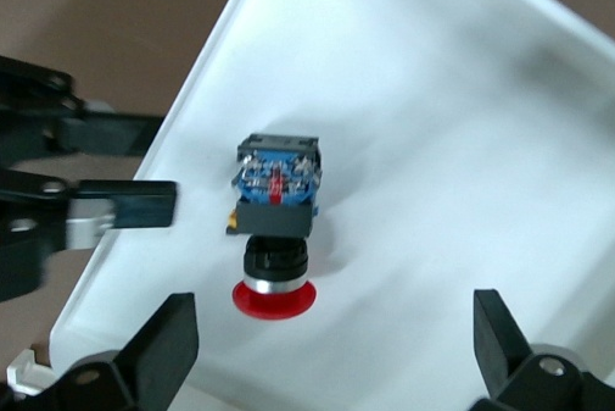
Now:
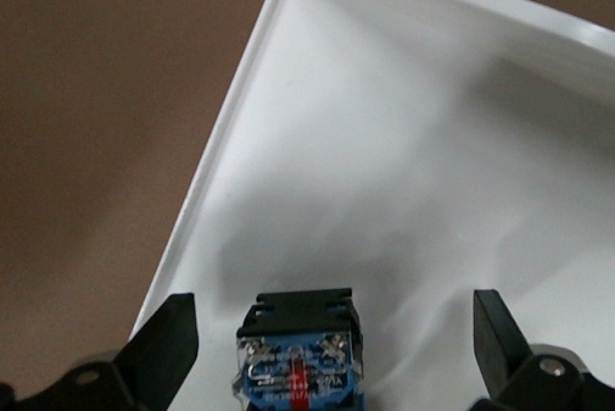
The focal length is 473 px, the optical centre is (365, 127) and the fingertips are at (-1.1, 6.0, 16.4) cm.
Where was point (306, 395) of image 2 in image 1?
[280, 193]
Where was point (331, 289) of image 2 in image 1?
[305, 136]
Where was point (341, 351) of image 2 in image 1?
[307, 168]
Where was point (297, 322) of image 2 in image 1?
[279, 146]
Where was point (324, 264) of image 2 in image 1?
[302, 122]
